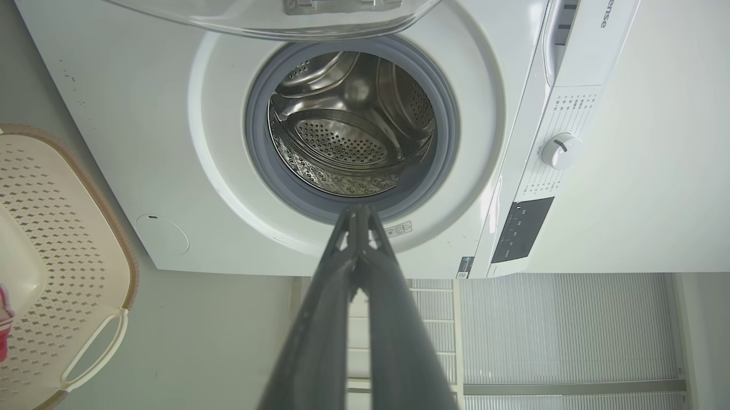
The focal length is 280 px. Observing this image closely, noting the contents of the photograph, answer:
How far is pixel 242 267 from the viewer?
61.0cm

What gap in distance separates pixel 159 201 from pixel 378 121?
0.583 meters

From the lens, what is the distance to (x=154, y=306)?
0.667 meters

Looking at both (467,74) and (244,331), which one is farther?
(244,331)

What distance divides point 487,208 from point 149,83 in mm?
583

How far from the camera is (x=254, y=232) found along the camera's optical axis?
0.552 m

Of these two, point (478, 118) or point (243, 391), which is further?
point (243, 391)

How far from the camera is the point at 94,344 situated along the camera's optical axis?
19.39 inches

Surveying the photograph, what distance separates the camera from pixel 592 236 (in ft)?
1.967

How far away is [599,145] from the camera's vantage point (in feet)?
1.552

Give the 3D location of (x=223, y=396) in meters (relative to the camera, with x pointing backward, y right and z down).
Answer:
(-0.984, -0.499, 0.722)

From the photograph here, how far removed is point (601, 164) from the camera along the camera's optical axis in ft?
1.628

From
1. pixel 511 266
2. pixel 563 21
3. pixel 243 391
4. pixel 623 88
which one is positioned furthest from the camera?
pixel 243 391

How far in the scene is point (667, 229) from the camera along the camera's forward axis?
0.587m

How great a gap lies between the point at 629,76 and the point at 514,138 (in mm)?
195

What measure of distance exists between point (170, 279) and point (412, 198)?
661 millimetres

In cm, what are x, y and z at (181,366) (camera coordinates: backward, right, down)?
(-75.7, -50.3, 47.4)

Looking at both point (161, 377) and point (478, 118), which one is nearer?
point (478, 118)

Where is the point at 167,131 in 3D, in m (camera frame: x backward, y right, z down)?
(-0.444, -0.313, -0.104)

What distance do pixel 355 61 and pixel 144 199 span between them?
57.5cm

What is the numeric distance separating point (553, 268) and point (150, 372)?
99.8 centimetres

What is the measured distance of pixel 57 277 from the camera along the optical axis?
411 millimetres

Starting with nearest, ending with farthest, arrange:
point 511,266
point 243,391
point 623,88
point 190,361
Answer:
point 623,88 → point 511,266 → point 190,361 → point 243,391
